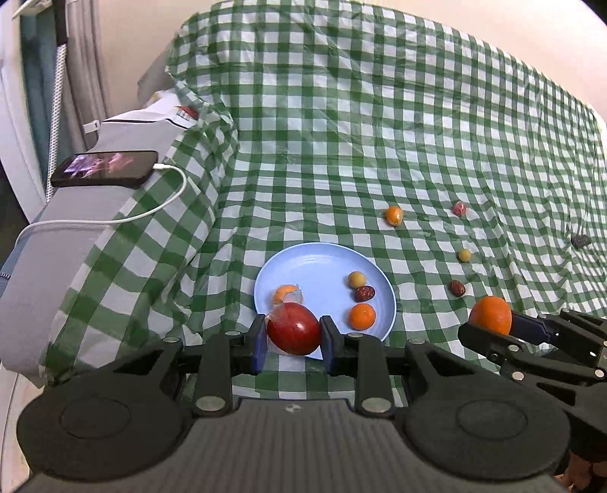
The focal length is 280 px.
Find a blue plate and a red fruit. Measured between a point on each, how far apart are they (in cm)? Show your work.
Blue plate: at (319, 267), depth ~ 43.7 cm
Red fruit: at (294, 327), depth ~ 13.1 cm
Difference in the image plane ~ 4.0 cm
Depth difference = 43.7 - 13.1 = 30.6 cm
Distance = sqrt(difference in the image plane**2 + depth difference**2) = sqrt(4.0**2 + 30.6**2) = 30.9 cm
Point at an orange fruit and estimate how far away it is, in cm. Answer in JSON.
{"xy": [492, 314], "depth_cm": 15.6}
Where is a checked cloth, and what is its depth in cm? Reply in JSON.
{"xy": [336, 112], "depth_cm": 62.5}
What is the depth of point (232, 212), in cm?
51.3
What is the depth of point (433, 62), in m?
0.560
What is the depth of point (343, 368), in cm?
9.8
